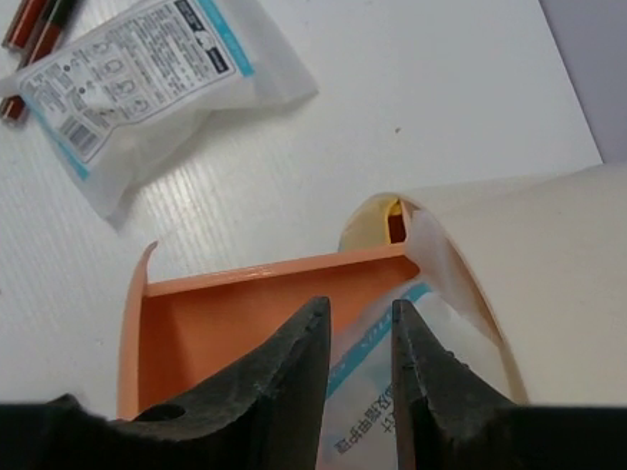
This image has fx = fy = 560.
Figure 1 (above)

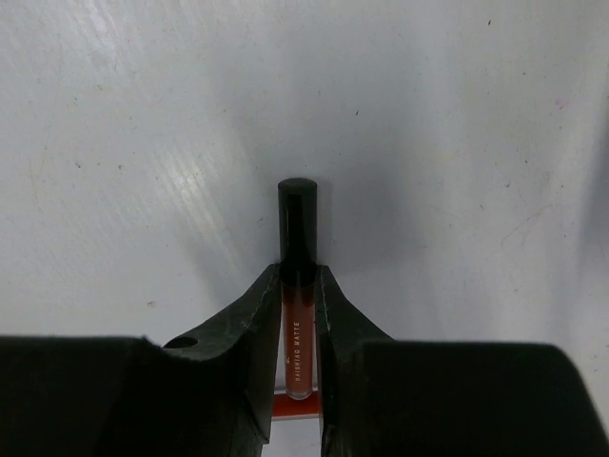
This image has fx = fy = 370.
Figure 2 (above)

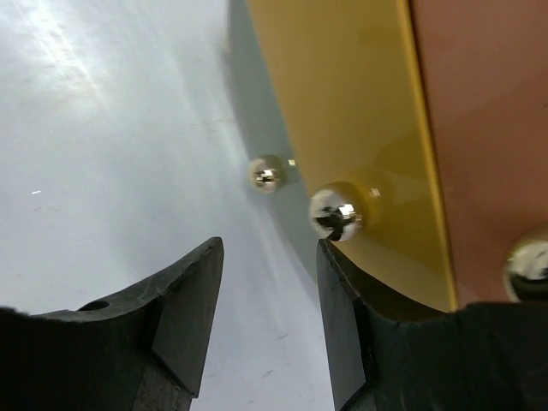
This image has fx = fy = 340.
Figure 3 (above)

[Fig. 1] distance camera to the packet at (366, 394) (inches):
6.5
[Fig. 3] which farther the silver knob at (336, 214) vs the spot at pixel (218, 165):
spot at pixel (218, 165)
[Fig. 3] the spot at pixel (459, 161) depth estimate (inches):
3.6
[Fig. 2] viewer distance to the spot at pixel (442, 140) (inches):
4.9
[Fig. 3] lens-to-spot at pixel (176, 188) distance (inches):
9.2
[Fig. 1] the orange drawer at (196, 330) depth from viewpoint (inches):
7.6
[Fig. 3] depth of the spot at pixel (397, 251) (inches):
4.8
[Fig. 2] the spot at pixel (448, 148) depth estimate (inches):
5.0
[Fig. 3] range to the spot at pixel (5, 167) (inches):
7.5
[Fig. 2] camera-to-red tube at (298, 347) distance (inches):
6.1
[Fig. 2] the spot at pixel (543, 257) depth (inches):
5.8
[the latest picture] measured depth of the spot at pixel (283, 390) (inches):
12.3
